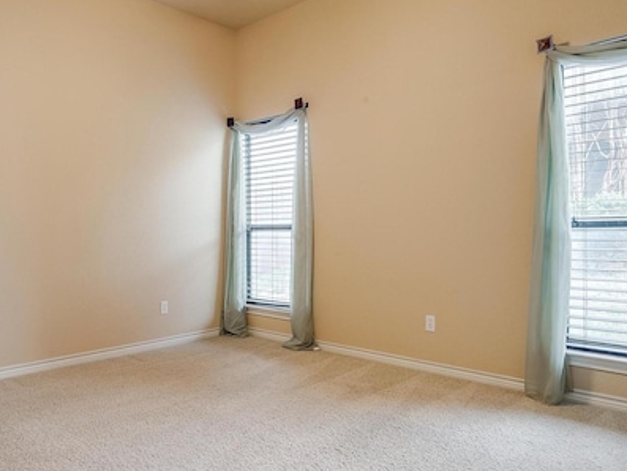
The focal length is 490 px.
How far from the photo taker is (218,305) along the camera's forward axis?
4724 mm

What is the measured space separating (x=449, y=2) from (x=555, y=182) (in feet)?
4.87

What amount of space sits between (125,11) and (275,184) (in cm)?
197

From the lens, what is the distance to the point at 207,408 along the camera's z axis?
2.76 m

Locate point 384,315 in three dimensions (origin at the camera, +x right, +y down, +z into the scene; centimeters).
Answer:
(53, 62, 388)

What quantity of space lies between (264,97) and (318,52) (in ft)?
2.25

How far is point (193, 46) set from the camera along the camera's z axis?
14.7ft

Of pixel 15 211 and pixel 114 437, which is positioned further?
pixel 15 211

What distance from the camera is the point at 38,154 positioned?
3.34 metres

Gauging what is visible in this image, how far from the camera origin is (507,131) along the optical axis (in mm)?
3315

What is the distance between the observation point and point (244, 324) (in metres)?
4.70

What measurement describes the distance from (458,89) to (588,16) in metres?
0.78

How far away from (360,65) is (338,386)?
247 centimetres

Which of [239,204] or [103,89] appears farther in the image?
[239,204]

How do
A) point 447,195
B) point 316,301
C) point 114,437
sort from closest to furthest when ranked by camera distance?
point 114,437
point 447,195
point 316,301

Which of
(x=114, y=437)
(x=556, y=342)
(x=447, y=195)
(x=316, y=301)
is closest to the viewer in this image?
(x=114, y=437)

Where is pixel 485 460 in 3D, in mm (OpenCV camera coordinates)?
(750, 1002, 2286)

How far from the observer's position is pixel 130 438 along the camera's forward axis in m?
2.30

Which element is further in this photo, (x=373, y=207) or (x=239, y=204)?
(x=239, y=204)

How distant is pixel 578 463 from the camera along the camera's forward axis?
230cm

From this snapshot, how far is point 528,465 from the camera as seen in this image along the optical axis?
88.9 inches

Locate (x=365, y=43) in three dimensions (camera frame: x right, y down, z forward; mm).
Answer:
(392, -1519, 3973)

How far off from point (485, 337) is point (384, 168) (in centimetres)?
141
